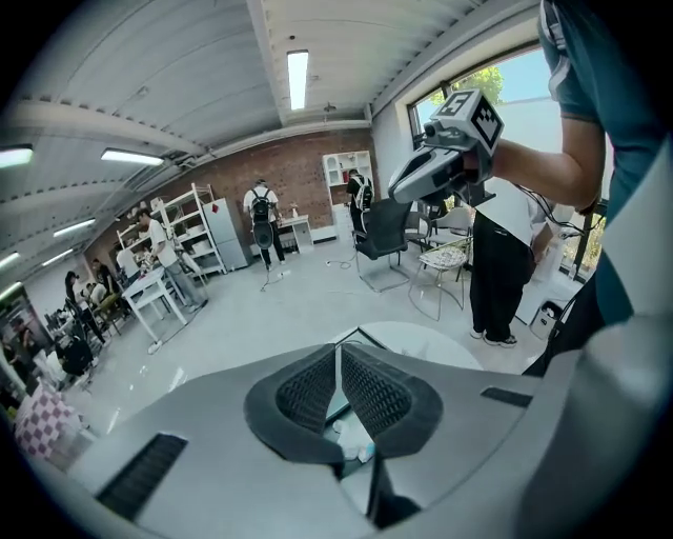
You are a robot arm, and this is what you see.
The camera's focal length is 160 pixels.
- Can you tell how far the spot at (322,231) is from the camera?
- 6.29 meters
- Quick one: the spot at (206,351) nearer the lens than the spot at (368,172)? (yes/no)
- yes
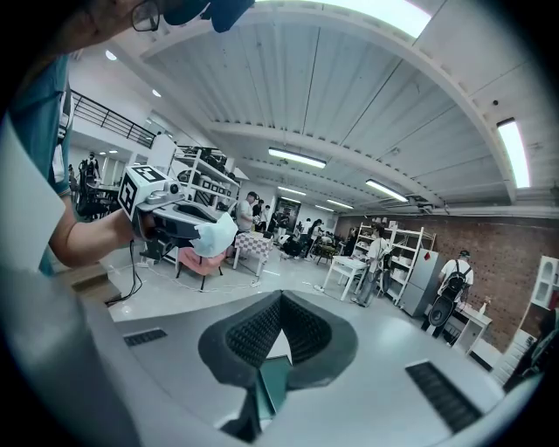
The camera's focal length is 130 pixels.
- Can you tell how far the spot at (377,202) is from the camera?
- 6.41 meters
- Quick one: the spot at (217,250) nearer the lens than the spot at (272,146)? (yes/no)
- yes
